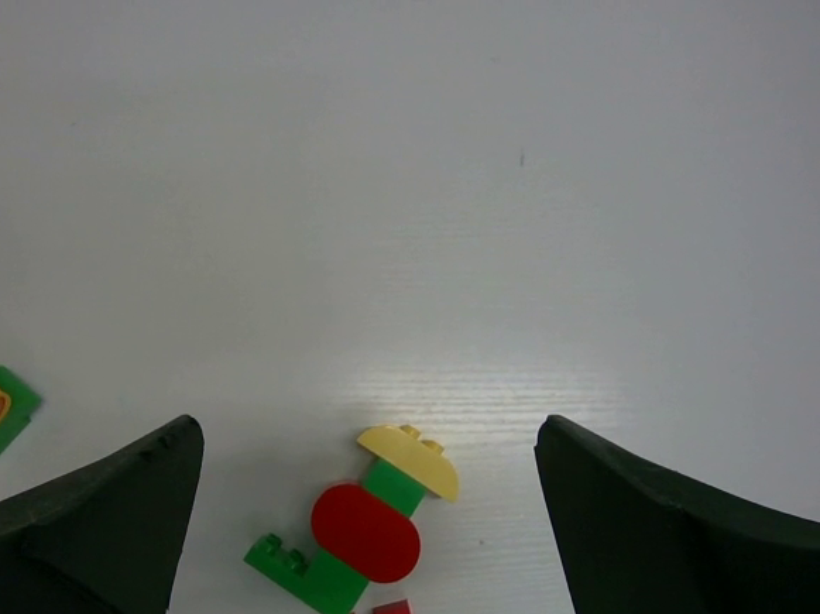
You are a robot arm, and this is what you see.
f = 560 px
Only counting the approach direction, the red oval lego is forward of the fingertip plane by 42 mm.
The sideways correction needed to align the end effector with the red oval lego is 7 mm left.
